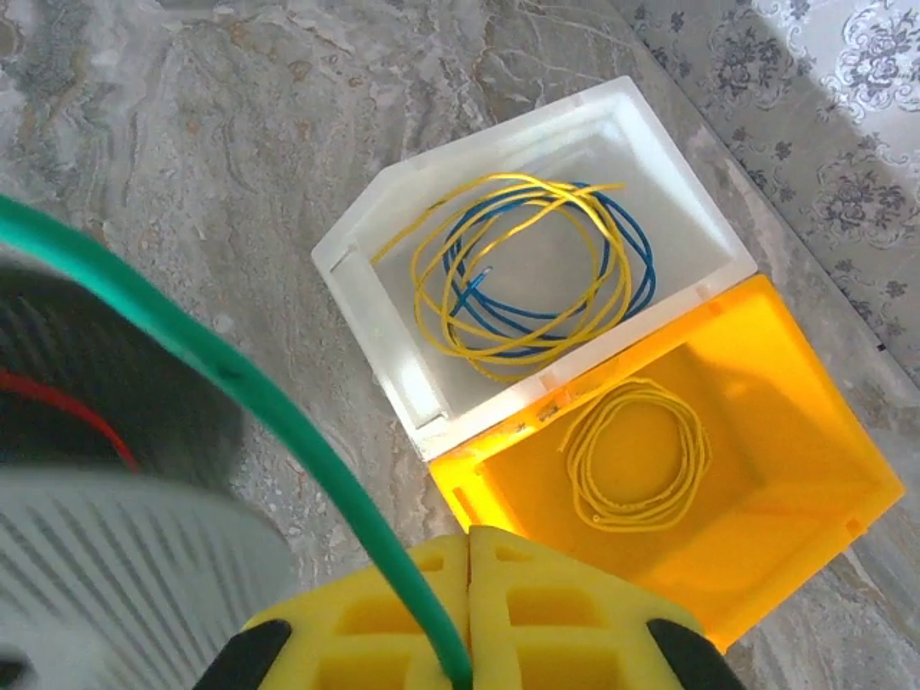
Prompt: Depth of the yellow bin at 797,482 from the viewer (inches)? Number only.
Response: 11.7

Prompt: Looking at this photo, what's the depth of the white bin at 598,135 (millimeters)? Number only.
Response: 299

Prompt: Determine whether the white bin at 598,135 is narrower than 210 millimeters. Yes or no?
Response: yes

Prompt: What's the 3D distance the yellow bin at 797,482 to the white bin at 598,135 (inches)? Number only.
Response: 8.4

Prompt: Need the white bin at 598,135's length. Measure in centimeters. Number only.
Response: 18.8

